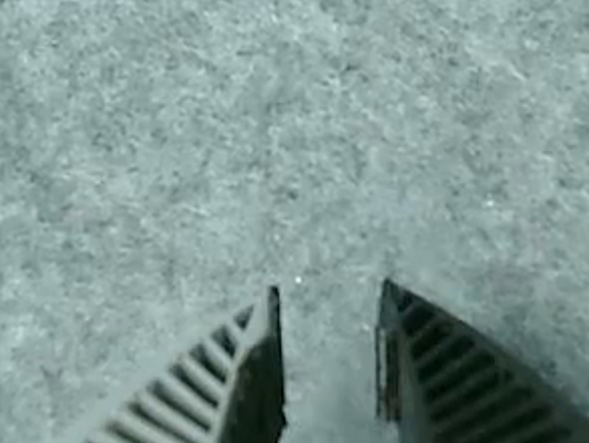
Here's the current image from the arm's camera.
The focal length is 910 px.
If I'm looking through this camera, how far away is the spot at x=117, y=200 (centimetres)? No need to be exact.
about 18 cm
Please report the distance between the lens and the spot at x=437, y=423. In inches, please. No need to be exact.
about 4 in
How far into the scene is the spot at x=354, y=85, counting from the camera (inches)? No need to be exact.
about 7 in
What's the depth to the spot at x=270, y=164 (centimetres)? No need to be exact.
about 18 cm
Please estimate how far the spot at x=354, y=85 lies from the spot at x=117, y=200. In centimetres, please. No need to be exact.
about 5 cm
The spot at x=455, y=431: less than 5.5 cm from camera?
no
